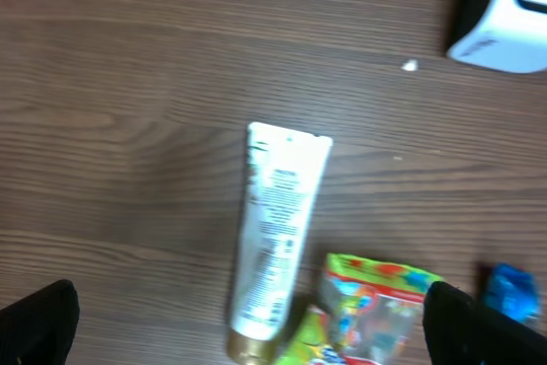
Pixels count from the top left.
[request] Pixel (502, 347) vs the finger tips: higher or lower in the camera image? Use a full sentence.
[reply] In the camera image, pixel (502, 347) appears lower than the finger tips.
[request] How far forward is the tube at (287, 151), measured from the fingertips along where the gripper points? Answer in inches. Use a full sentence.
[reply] The fingertips would draw level with the tube at (287, 151) after a forward move of 8.6 inches.
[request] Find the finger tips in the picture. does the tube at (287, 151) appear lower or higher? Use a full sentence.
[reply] The tube at (287, 151) is higher in the picture.
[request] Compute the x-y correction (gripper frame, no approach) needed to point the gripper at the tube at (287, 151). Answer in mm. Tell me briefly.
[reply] Move 38 millimeters to the right and 36 millimeters down.
